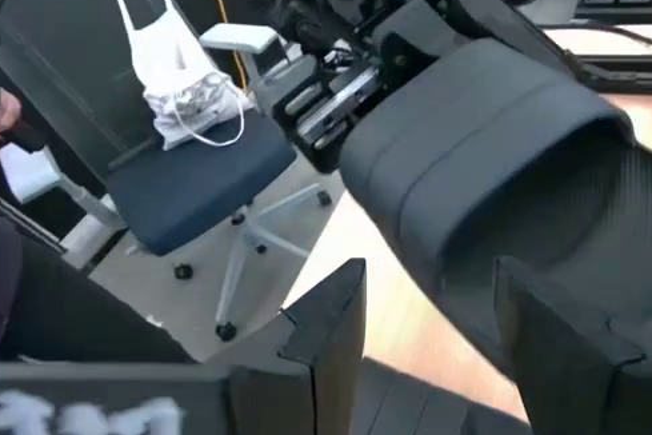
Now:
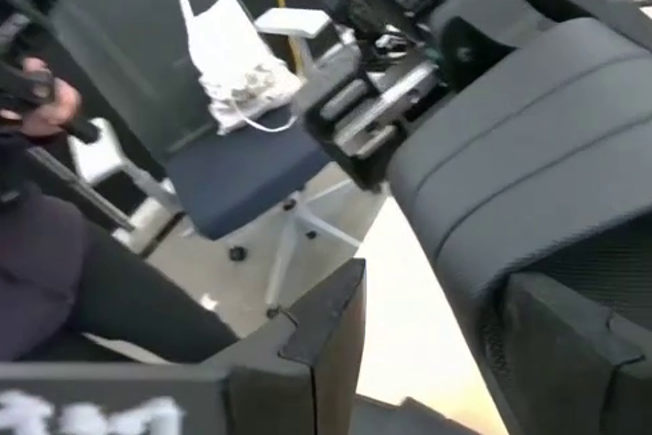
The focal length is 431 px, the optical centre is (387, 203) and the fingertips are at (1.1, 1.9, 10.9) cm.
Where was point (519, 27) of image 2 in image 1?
[440, 41]
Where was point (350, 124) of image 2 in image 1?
[309, 118]
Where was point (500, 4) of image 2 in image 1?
[425, 24]
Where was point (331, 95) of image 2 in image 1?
[294, 94]
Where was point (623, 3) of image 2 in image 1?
[512, 25]
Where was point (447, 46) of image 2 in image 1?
[386, 54]
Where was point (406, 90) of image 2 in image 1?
[354, 90]
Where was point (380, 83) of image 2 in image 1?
[333, 85]
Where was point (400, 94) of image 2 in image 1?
[349, 93]
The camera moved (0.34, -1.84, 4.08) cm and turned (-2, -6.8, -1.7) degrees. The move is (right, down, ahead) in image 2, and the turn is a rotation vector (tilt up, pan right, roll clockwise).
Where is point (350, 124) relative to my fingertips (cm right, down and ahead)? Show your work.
Same point in image 1: (309, 118)
Lens distortion: small
Corrected for the turn = (309, 118) rotated by (2, 6.8, 1.7) degrees = (363, 102)
Parallax in y = 102 - 124 = -22 px
Pixels from centre = 102 - 203 = -101 px
Depth = (focal length * move down - pixels from centre * move ahead) / parallax = (431 * (-1.84) - (-101) * 4.08) / (-22) = (-793.04 - (-412.08)) / (-22) = -380.96 / (-22) = 17.3 cm
Right of the camera = (x - centre x) * depth / focal length = (350 - 387) * 17.3 / 431 = -1.5 cm
Down from the camera = (y - centre y) * depth / focal length = (124 - 203) * 17.3 / 431 = -3.2 cm
From the fingertips = (right, down, depth) - fingertips = (-1.5, -3.2, 17.3) - (1.1, 1.9, 10.9) = (-2.6, -5.1, 6.4) cm
Is that point where the fingertips would close? no
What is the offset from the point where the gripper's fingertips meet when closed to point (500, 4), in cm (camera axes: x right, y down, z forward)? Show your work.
Same point in image 1: (425, 24)
Lens distortion: small, but the shift is too small to rely on once the turn is undone
Estimated depth ≈ 14.2 cm
Right of the camera = (x - centre x) * depth / focal length = (500 - 387) * 14.2 / 431 = 3.7 cm
Down from the camera = (y - centre y) * depth / focal length = (4 - 203) * 14.2 / 431 = -6.6 cm
From the fingertips = (right, down, depth) - fingertips = (3.7, -6.6, 14.2) - (1.1, 1.9, 10.9) = (2.6, -8.5, 3.3) cm
Is that point where the fingertips would close? no
